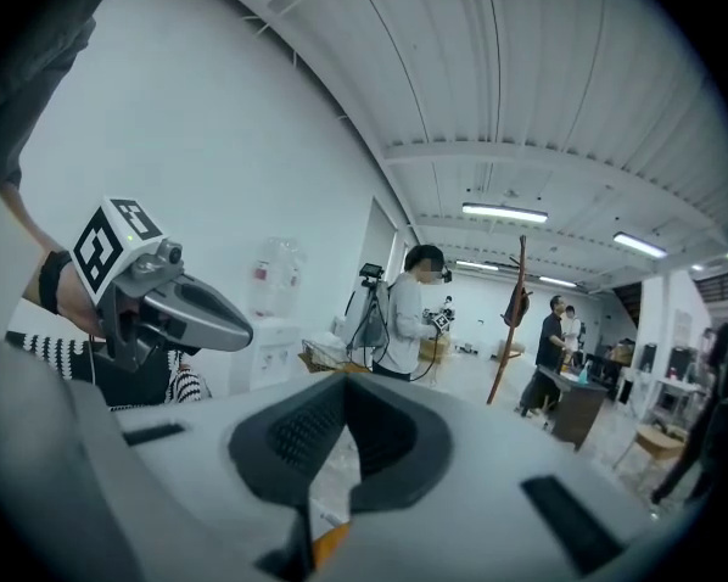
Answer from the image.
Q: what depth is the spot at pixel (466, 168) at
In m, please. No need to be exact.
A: Around 1.93 meters.
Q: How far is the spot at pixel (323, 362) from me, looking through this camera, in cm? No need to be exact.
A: Close to 117 centimeters.
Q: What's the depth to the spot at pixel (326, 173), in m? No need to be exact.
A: Around 1.41 meters.
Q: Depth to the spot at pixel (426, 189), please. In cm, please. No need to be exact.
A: Approximately 262 centimeters.
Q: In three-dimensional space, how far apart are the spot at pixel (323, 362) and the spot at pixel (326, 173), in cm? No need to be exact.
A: Around 152 centimeters, point to point.
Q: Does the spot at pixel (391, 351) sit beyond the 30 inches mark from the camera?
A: Yes.
